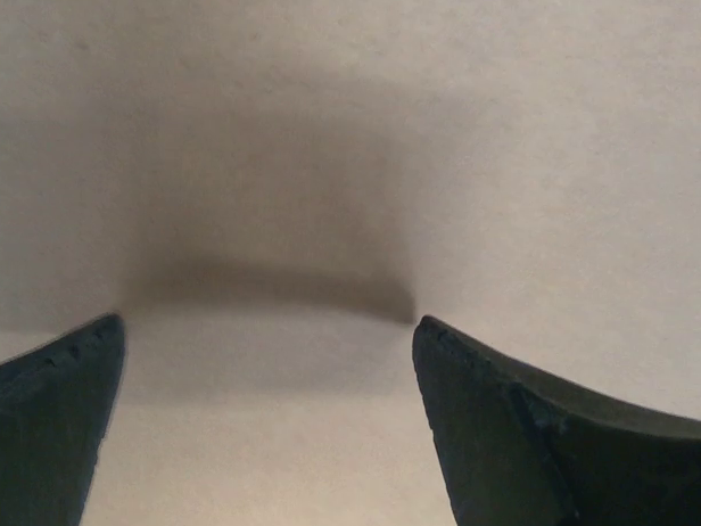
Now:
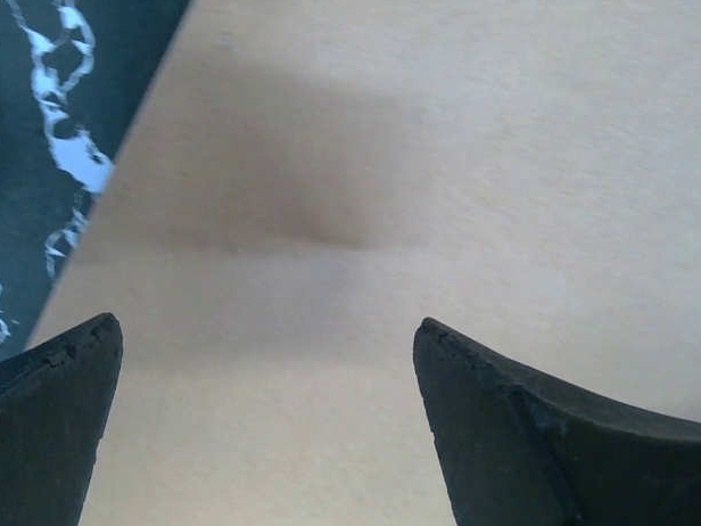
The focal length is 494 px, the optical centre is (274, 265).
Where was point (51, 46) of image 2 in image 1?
out of view
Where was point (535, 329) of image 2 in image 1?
[509, 259]
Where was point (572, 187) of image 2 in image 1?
[561, 45]
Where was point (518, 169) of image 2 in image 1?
[479, 15]
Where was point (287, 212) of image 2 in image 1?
[144, 89]
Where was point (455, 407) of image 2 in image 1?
on the gripper
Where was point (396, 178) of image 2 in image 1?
[298, 32]
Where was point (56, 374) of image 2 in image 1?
on the gripper
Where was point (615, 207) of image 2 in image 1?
[623, 78]
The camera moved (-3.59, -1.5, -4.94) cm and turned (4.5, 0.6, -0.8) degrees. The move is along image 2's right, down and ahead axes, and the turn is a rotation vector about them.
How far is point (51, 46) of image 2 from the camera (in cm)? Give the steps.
Match in image 1: out of view, so can't triangulate
Depth ~ 14.4 cm
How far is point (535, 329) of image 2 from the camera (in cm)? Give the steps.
Match in image 1: (509, 259)
Lens distortion: small
Corrected for the turn = (509, 259) rotated by (-4.5, -0.6, 0.8) degrees = (503, 301)
Parallax in x = 503 - 535 = -32 px
Pixels from centre = 503 - 274 = 229 px
Depth = (focal length * move right - pixels from centre * move ahead) / parallax = (494 * (-3.59) - 229 * (-4.94)) / (-32) = (-1773.46 - (-1131.26)) / (-32) = -642.2 / (-32) = 20.1 cm
